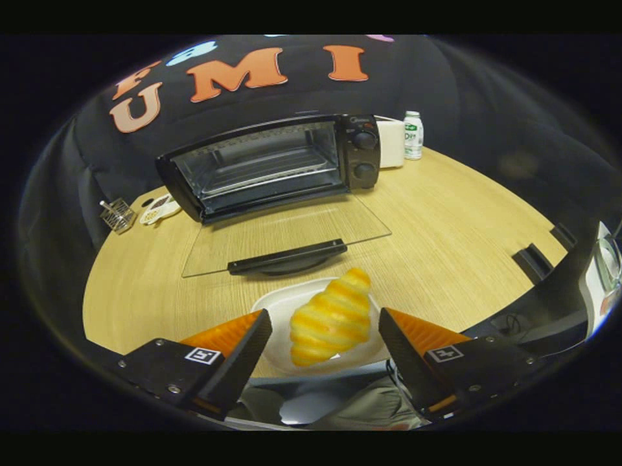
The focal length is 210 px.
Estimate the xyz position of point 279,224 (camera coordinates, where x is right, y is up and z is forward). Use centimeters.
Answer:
(-5.2, 1.7, 34.7)

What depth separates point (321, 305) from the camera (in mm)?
180

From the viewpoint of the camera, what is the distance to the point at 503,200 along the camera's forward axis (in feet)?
1.13

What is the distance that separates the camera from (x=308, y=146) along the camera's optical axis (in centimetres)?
45.9

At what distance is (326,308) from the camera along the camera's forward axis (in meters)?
0.18

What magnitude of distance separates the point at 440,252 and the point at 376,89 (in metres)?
0.93

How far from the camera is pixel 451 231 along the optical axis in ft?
0.94

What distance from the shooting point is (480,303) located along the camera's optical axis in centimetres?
18.3

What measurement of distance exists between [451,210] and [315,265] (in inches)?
11.00

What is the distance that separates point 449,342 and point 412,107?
1.16 m

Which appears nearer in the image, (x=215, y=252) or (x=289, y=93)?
(x=215, y=252)

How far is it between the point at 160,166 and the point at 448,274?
462mm

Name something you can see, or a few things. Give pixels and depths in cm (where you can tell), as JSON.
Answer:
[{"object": "small wire basket", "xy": [117, 215]}, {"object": "white plate", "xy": [278, 310], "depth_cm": 22.5}, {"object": "black toaster oven", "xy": [268, 165], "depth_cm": 41.0}, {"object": "yellow croissant", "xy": [330, 318], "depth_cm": 16.9}, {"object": "small white bottle", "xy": [413, 134], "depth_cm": 45.0}]

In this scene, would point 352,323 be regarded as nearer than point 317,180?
Yes

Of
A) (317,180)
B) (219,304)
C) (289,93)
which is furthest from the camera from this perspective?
(289,93)

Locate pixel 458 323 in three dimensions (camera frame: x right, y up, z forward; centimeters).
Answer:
(16.2, -11.4, 17.2)

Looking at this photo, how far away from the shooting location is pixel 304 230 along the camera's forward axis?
1.077 feet

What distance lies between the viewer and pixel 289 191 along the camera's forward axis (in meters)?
0.36
